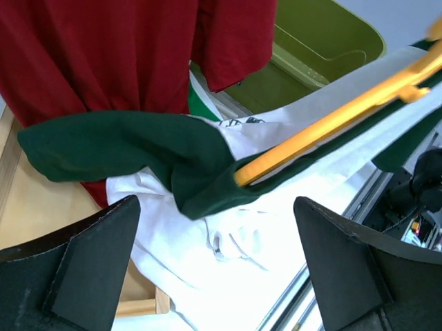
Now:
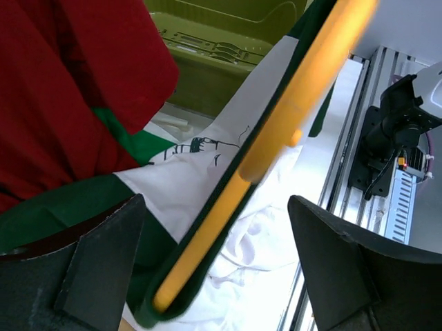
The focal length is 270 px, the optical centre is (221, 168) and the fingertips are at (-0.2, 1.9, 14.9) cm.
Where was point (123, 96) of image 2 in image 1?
[225, 52]
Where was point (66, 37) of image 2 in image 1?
out of view
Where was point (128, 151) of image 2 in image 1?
[189, 111]
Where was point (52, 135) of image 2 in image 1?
[151, 62]
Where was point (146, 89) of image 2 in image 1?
[244, 54]
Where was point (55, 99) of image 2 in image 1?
[175, 30]
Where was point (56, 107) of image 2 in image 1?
[171, 38]
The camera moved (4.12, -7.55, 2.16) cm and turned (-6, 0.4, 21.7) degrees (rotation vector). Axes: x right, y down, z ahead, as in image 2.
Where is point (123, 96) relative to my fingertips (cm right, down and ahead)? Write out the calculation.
Same point in image 1: (225, 52)
Lens distortion: small
With the camera's turn undone = (225, 52) rotated by (6, -0.4, -21.7) degrees = (172, 25)
Shift in y = 25 − 96 = -71 px
Pixels from centre = 25 − 168 = -143 px
Depth = (focal length × move down − pixels from centre × move ahead) ÷ shift = (270 × (-7.55) − (-143) × 2.16) ÷ (-71) = (-2038.5 − (-308.88)) ÷ (-71) = -1729.62 ÷ (-71) = 24.4 cm
Right of the camera = (x − centre x) × depth ÷ focal length = (123 − 221) × 24.4 ÷ 270 = -8.9 cm
Down from the camera = (y − centre y) × depth ÷ focal length = (96 − 168) × 24.4 ÷ 270 = -6.5 cm
From the fingertips = (right, down, depth) − fingertips = (-8.9, -6.5, 24.4) − (-0.2, 1.9, 14.9) = (-8.7, -8.4, 9.5) cm
Between the fingers? no
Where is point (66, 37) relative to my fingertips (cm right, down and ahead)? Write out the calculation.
Same point in image 1: out of view, so can't triangulate
Depth by eye ≈ 20.3 cm
Right of the camera ≈ -11.8 cm
Down from the camera ≈ -10.0 cm
From the fingertips = (right, down, depth) − fingertips = (-11.8, -10.0, 20.3) − (-0.2, 1.9, 14.9) = (-11.6, -11.9, 5.4) cm
Between the fingers? no
